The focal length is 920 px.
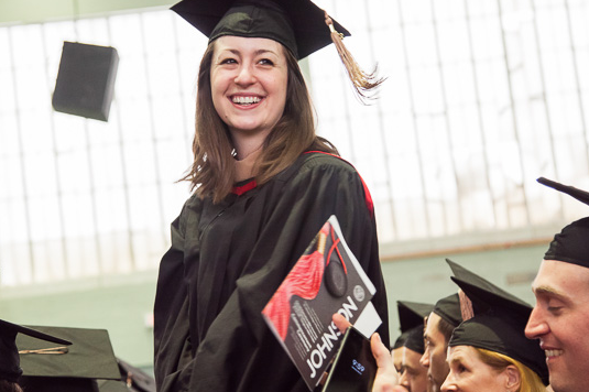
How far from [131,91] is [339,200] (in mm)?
8576

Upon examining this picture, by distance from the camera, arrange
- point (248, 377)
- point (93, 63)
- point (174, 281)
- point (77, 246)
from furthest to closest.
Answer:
point (77, 246)
point (93, 63)
point (174, 281)
point (248, 377)

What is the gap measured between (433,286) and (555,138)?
225 cm

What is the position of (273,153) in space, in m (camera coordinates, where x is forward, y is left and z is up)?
(2.67, 0.06, 0.12)

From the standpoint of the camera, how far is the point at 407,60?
35.5 feet

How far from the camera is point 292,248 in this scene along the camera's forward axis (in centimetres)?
241

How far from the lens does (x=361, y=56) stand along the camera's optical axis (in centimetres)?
1082

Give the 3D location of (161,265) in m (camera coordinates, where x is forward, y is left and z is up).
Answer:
(2.74, 0.40, -0.21)

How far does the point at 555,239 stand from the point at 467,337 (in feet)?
2.97

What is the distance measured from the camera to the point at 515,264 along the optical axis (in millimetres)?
10558

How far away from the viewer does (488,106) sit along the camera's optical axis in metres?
10.8

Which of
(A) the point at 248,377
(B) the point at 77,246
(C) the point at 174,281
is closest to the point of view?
(A) the point at 248,377

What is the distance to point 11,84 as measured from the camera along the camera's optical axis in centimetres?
1063

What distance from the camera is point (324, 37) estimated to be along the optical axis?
3.08 metres

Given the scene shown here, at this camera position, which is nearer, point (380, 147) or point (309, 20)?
point (309, 20)

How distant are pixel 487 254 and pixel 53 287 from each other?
496 cm

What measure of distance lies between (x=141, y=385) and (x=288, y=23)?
4644 mm

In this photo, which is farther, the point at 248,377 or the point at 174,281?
the point at 174,281

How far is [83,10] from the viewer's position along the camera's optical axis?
10.7 metres

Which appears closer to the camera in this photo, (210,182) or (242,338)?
(242,338)

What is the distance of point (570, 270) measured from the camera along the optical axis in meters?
2.49

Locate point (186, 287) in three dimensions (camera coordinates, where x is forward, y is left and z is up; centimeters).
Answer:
(265, 31, -27)

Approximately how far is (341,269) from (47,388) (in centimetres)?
240
